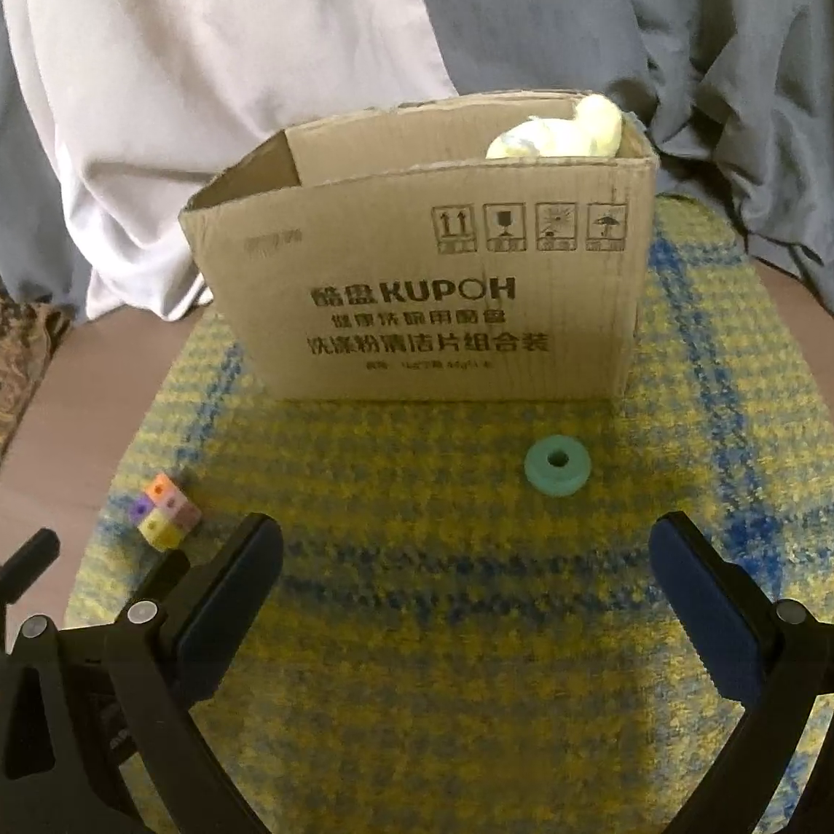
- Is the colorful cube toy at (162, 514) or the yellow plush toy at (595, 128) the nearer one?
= yellow plush toy
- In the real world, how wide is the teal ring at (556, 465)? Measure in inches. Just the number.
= 1.3
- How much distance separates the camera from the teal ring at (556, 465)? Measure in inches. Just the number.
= 9.2
